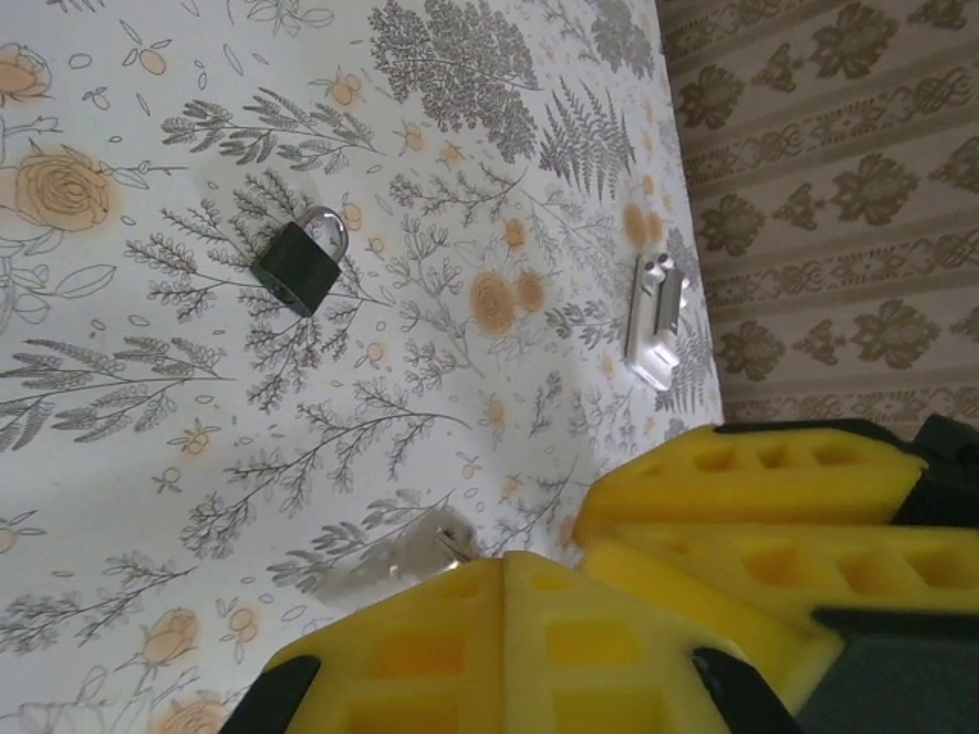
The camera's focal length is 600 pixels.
Q1. the small padlock @ (297,268), width
A) 0.101m B) 0.030m C) 0.055m D) 0.017m
A1. B)

Q2. What's the z-distance of the small padlock @ (297,268) from the camera?
A) 0.253m B) 0.062m C) 0.125m D) 0.031m
A2. A)

